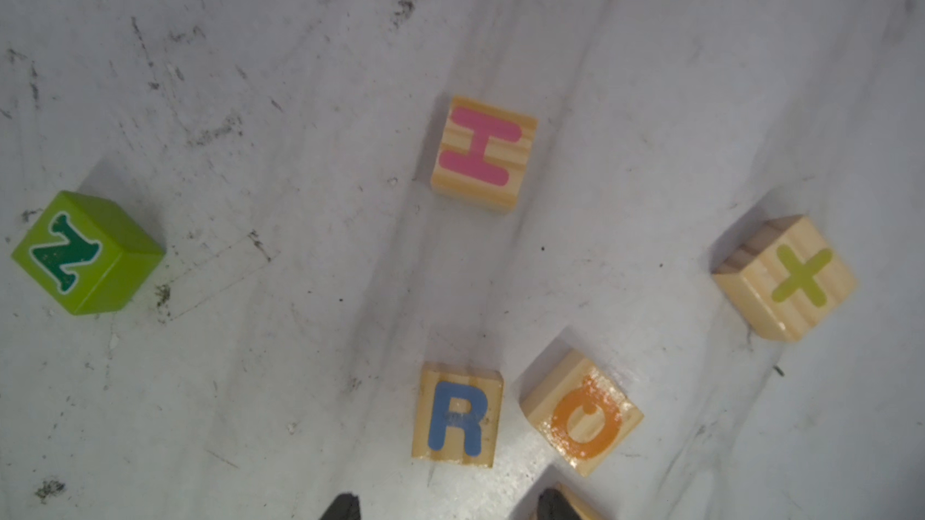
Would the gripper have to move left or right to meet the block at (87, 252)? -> Left
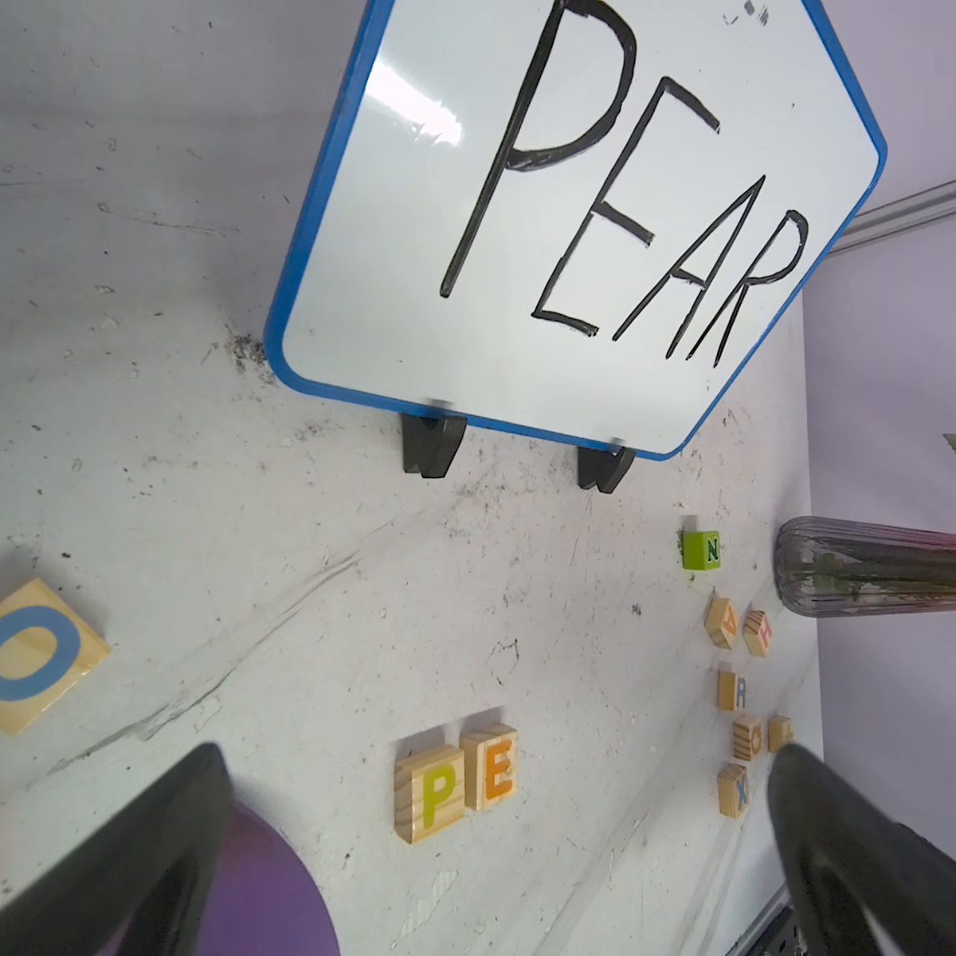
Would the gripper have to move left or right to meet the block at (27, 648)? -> Left
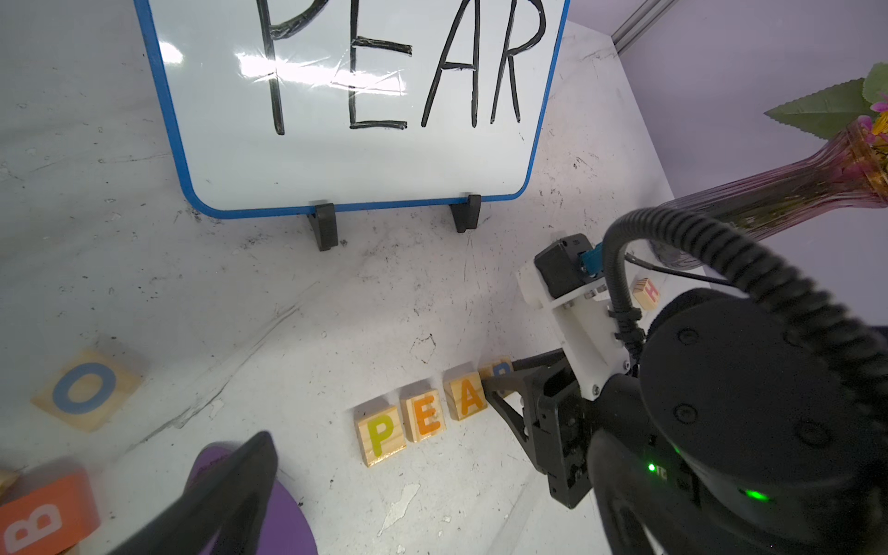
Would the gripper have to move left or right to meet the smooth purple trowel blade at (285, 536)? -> Left
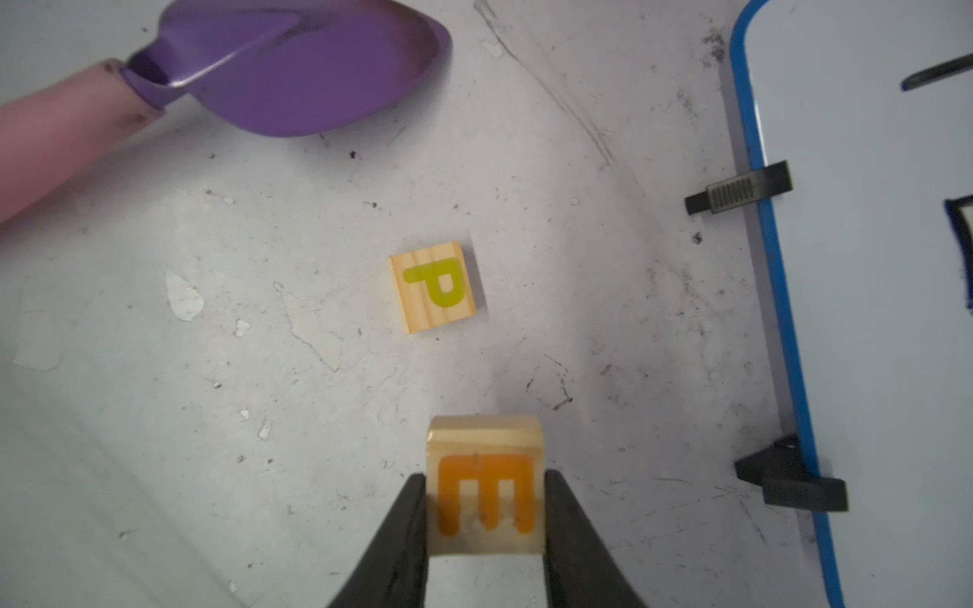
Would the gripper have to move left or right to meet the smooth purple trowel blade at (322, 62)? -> Left
